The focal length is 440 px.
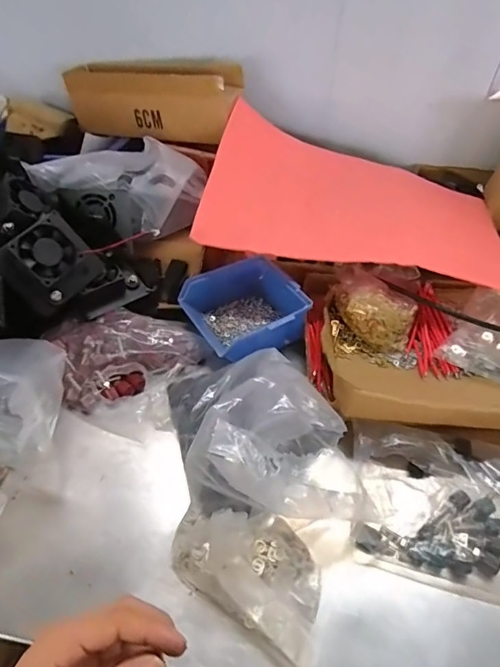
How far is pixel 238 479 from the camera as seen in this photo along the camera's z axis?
1.133 ft

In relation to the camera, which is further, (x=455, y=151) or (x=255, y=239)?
(x=455, y=151)

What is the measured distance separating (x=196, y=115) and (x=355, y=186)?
276 mm

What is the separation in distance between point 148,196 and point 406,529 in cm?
48.7

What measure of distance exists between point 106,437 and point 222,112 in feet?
1.67

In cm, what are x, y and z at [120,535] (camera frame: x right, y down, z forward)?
(-12.3, 19.2, 41.8)

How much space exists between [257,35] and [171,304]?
224.7 centimetres

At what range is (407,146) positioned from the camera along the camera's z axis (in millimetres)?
788

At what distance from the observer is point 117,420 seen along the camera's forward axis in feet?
1.61

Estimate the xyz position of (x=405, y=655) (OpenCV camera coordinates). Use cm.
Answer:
(12.7, 26.3, 35.9)

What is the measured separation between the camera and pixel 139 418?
49.0cm

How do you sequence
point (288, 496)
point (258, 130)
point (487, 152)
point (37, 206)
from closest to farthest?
point (288, 496) → point (37, 206) → point (258, 130) → point (487, 152)

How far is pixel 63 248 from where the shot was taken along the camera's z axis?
0.51 m

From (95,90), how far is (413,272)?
58.4 centimetres

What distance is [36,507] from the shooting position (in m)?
0.43

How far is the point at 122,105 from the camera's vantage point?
0.72 m

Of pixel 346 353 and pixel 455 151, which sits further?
pixel 455 151

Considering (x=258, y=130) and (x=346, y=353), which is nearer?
(x=346, y=353)

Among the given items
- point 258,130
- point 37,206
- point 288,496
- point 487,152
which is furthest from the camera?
point 487,152

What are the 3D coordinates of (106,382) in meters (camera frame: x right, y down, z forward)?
(-0.167, 0.057, 0.510)

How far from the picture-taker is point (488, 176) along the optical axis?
0.78m

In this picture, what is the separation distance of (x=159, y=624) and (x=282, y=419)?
0.543 feet

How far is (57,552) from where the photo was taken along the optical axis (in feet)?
1.35
